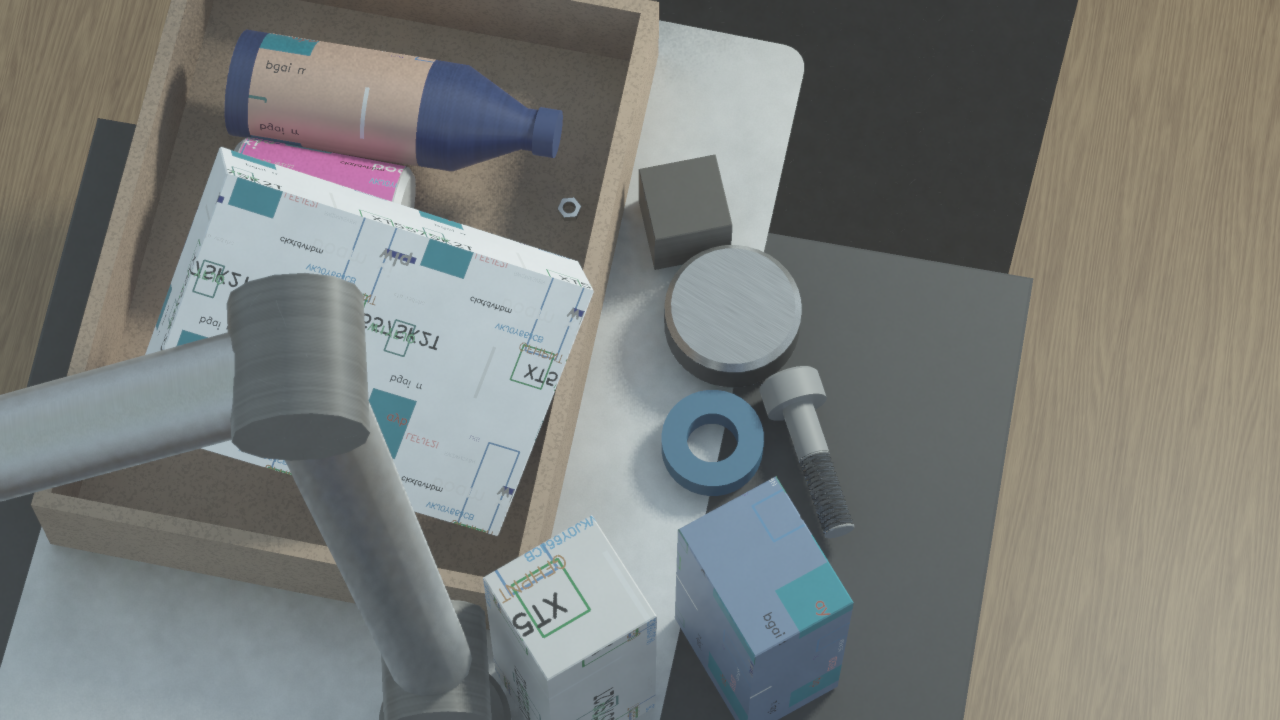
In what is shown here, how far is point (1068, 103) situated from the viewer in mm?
3315

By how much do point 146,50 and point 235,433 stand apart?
1843 mm

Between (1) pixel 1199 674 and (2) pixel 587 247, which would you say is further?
(1) pixel 1199 674

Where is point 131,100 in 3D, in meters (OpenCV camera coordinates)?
(-0.471, -0.240, 3.315)

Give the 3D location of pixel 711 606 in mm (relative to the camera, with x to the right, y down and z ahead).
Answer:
(41, 140, 2037)

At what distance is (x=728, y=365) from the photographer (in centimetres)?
220.0

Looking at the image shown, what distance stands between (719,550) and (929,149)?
2.993 feet

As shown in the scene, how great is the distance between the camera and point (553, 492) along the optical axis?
2.154 metres

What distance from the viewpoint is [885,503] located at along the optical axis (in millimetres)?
2205

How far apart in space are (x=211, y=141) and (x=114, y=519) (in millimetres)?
290

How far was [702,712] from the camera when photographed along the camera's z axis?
2158 mm

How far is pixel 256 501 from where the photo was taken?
7.221ft

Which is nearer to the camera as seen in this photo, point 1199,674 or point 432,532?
point 432,532

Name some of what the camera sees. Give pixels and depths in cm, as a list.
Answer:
- box [429, 322]: 207.5 cm
- bolt [798, 411]: 219.6 cm

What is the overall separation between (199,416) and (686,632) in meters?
0.660

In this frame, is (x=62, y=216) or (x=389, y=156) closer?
(x=389, y=156)

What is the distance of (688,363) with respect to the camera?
221.6cm

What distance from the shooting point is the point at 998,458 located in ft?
7.270
